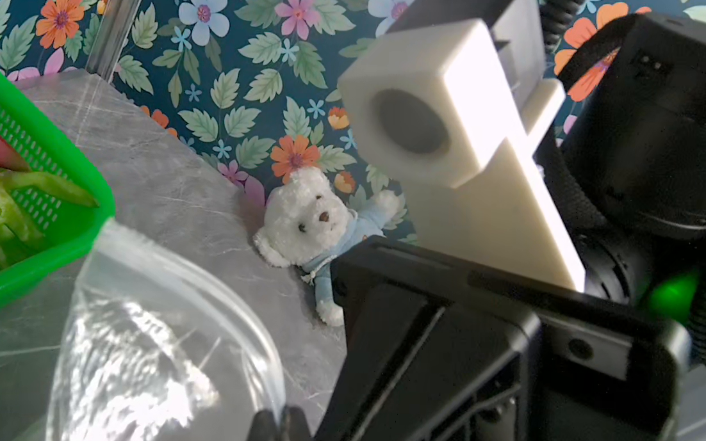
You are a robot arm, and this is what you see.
1. Between point (521, 347) and the green basket near (64, 152), which is at greater depth?
the green basket near (64, 152)
2. Quick one: depth of point (371, 196)? No need to be exact.
70 cm
3. Estimate the camera's range to point (356, 299). No need to be exact.
15 cm
4. Measure how far point (19, 115) and the green basket near (64, 152) are from each other. No need to be exact.
5 cm
5. Please compute the straight-line distance between point (356, 299) and point (521, 347). No need to be exact.
5 cm
6. Where along the depth axis is point (442, 280), counting from the camera? No need to be exact.
13 cm
